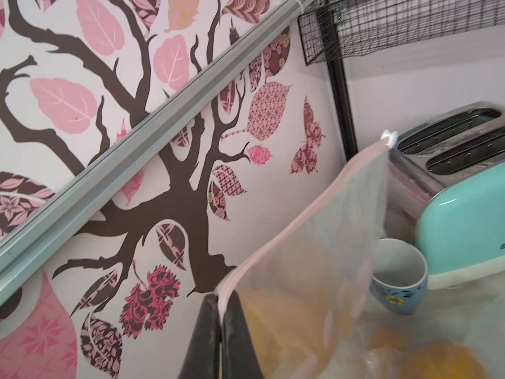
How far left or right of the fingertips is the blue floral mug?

I'd say 29.6cm right.

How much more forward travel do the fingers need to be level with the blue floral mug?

I'd say 21.6cm.

